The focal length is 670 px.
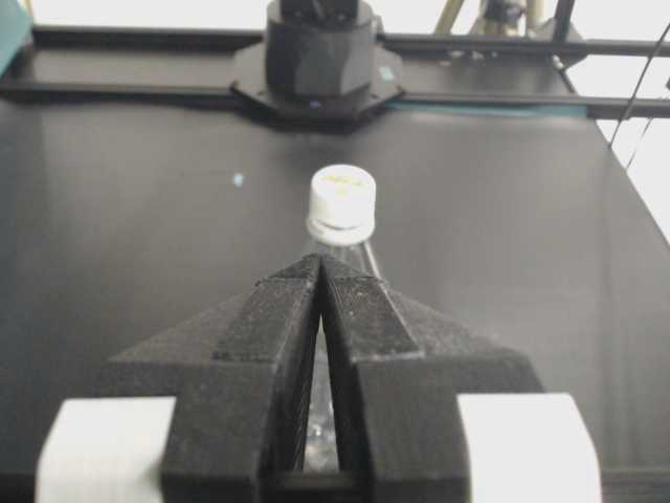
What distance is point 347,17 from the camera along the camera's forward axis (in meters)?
0.536

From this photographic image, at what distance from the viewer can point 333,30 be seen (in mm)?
523

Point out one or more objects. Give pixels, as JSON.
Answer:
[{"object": "bottle", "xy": [358, 255]}, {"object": "black table", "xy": [125, 241]}]
